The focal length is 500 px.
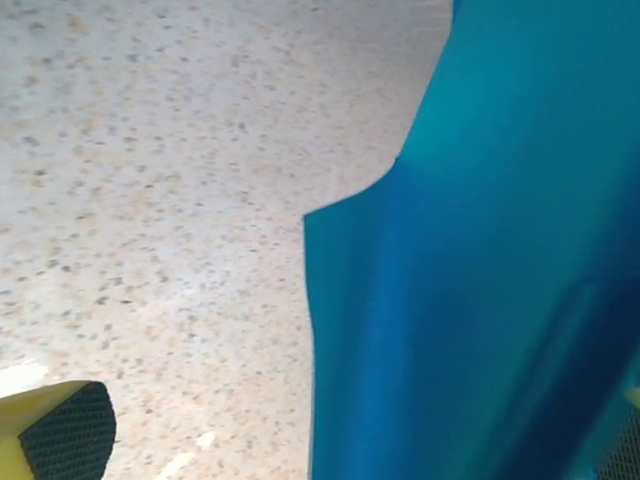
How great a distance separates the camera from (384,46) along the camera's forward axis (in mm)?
402

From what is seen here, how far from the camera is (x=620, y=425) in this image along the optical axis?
0.264 feet

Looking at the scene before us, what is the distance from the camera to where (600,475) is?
0.087 meters

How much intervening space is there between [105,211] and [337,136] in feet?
0.636

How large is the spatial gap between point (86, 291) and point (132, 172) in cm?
4.9

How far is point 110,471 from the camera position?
21.3cm

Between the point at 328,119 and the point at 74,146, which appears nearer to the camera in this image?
the point at 74,146

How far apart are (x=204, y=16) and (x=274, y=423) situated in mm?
243

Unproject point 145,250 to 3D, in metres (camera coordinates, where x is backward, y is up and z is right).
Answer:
(-0.213, -0.004, -0.073)

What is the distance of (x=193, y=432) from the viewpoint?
0.842 feet

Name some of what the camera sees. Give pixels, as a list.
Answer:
- paper (534, 238)

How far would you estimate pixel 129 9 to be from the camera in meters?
0.190

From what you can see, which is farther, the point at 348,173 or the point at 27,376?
the point at 348,173

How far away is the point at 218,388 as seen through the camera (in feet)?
0.885

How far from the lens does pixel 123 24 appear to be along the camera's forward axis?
7.42 inches

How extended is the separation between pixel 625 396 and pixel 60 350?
0.179 meters

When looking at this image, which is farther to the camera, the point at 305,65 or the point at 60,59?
the point at 305,65

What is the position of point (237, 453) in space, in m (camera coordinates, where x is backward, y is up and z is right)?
(-0.293, -0.124, -0.048)
